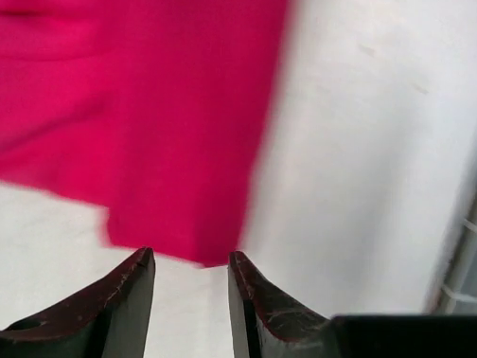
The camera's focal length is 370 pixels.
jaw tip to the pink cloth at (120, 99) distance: 92 mm
